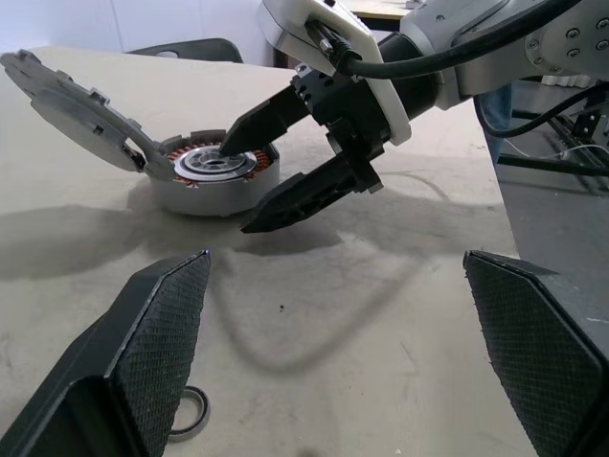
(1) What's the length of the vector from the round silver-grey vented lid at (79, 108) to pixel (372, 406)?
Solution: 18.6 cm.
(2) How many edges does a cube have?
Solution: A cube has twelve edges.
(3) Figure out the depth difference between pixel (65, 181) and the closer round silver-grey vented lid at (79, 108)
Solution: 12.0 cm.
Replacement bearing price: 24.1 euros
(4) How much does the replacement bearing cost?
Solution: 24.1 euros
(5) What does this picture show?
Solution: A robot arm with a black two-fingered gripper reaches toward a round grey device with copper-coloured parts inside on a pale table, while the dark fingers of another gripper frame the view.
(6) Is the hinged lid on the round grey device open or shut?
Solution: Open
